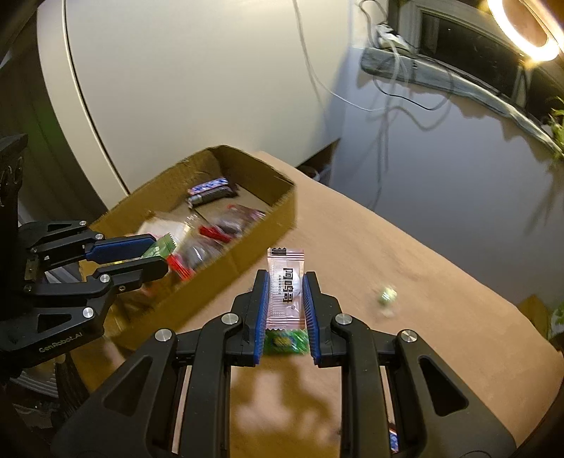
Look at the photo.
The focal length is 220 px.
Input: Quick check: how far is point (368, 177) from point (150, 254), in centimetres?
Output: Just about 70.5 cm.
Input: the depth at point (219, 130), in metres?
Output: 0.339 m.
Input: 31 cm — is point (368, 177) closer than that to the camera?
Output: nope
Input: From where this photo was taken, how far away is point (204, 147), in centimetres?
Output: Its depth is about 33.5 cm.
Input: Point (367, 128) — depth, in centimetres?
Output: I'd estimate 58.5 cm.
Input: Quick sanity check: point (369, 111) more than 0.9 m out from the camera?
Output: nope
